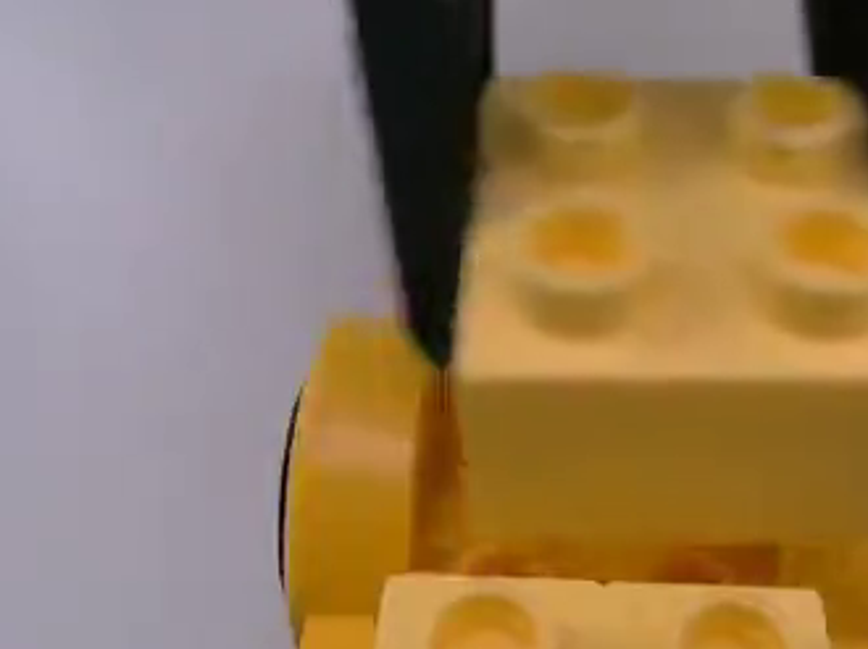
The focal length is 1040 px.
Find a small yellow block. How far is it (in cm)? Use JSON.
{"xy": [703, 316], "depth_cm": 7.4}
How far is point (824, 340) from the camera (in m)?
0.072
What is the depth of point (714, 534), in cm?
8.3
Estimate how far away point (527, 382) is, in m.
0.071
